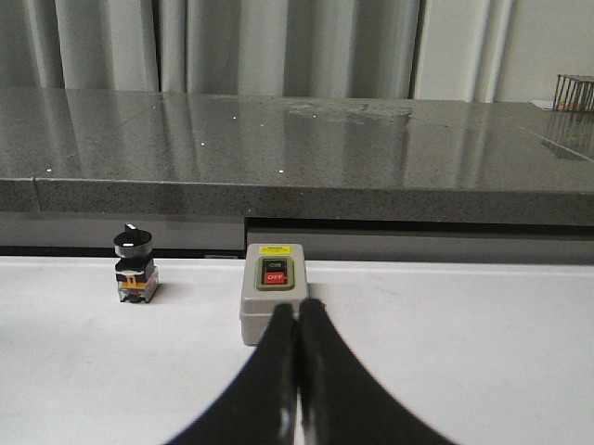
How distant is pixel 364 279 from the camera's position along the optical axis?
19.96 inches

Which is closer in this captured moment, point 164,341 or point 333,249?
point 164,341

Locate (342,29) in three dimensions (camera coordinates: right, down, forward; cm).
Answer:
(11.4, -42.5, 106.9)

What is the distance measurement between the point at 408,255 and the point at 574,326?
17.8 centimetres

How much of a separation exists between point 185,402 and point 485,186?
37.8 centimetres

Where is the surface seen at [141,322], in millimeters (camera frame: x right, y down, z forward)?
(-141, 102, 426)

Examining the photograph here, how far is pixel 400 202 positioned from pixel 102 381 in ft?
1.095

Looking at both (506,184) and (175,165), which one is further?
(175,165)

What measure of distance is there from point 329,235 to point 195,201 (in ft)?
0.517

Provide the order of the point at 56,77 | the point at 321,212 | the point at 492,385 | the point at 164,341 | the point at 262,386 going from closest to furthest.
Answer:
the point at 262,386 → the point at 492,385 → the point at 164,341 → the point at 321,212 → the point at 56,77

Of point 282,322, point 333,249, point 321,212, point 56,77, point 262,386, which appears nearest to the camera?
point 262,386

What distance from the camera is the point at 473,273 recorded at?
526 millimetres

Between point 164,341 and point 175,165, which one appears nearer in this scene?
point 164,341

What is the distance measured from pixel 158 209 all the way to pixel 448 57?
2.713ft

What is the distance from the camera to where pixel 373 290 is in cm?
48.6

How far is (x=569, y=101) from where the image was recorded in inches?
38.28

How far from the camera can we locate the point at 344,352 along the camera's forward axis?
87mm

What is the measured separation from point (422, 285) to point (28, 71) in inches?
41.38

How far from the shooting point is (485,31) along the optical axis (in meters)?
1.024

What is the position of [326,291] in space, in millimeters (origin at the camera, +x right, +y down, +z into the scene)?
(34, 84, 482)

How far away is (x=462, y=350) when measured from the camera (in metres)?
0.402

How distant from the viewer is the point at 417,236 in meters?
0.532

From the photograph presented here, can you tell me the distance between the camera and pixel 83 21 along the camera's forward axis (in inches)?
40.54
